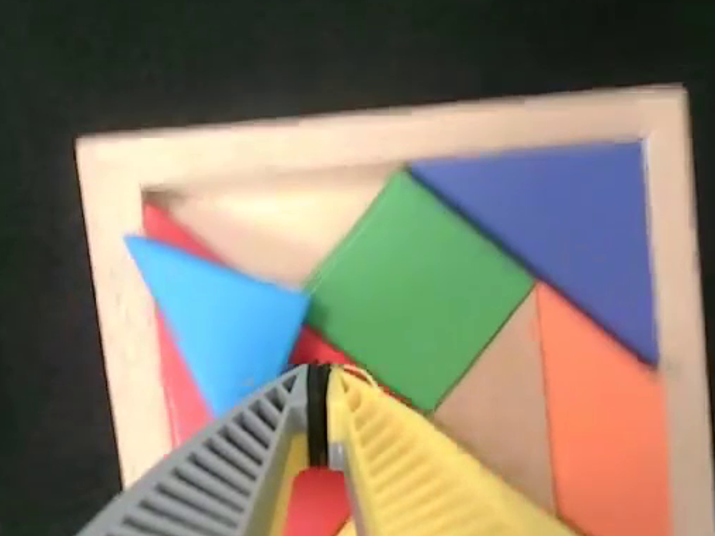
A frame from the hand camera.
From the viewpoint of this shot, is the green square at (x=416, y=289) under 27 cm away? (yes/no) Answer: Yes.
Range to the red triangle at (x=171, y=367) (centimeters)? Answer: ~12.4 cm.
Depth reading at the light blue triangle at (x=219, y=311) (centimeters)? Answer: ~12.2 cm.
Tell me the distance from the viewpoint to the spot at (x=265, y=59). Use centimeters. Answer: ~13.0 cm.
Say how far the red triangle at (x=171, y=367) is from the spot at (x=686, y=229). Use centimeters. Answer: ~11.0 cm.
Please report the distance between the lens and the square wooden tray at (x=340, y=133). Use centimeters. Answer: ~12.9 cm.
